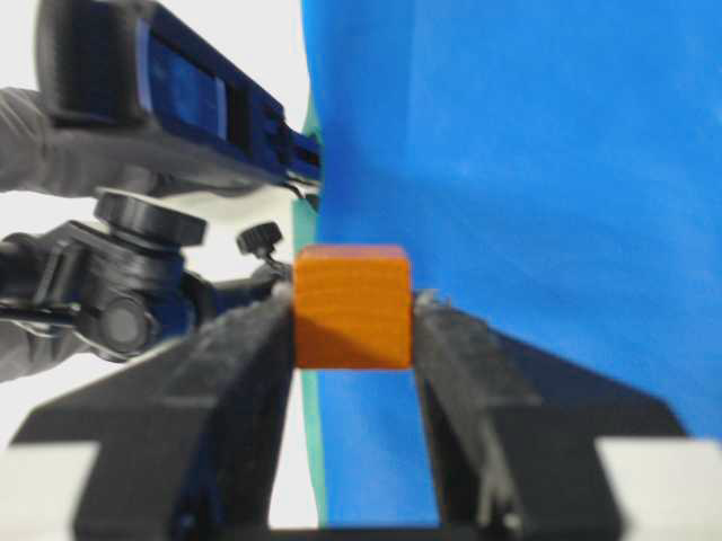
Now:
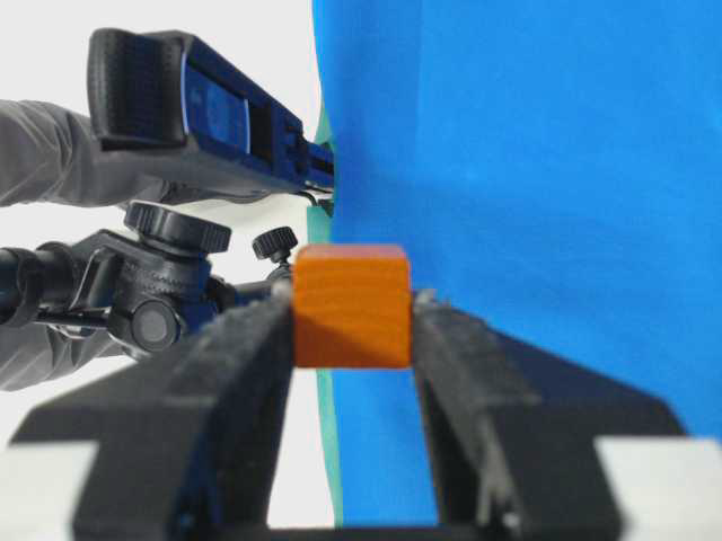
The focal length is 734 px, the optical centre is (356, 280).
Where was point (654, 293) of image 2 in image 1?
[652, 296]
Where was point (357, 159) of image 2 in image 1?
[345, 152]
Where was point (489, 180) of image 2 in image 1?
[482, 177]
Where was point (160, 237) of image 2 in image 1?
[131, 229]
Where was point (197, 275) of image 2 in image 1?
[171, 271]
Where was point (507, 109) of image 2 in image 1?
[502, 103]
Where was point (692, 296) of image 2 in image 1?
[690, 300]
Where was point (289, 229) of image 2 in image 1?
[274, 224]
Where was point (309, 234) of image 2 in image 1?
[295, 230]
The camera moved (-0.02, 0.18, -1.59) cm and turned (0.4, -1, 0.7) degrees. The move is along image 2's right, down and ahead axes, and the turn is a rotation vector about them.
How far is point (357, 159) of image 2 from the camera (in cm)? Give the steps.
Match in image 1: (345, 152)
Lens distortion: small
Corrected for the turn = (345, 152) rotated by (-0.4, 1, -0.7) degrees = (356, 157)
Shift in y = 157 - 159 = -2 px, too small to triangulate
Depth by eye: about 40.6 cm
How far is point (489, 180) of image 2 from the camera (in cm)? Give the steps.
Match in image 1: (482, 177)
Lens distortion: small
Corrected for the turn = (482, 177) rotated by (-0.4, 1, -0.7) degrees = (494, 180)
Shift in x = 494 - 489 = 5 px, too small to triangulate
Depth by eye: about 40.8 cm
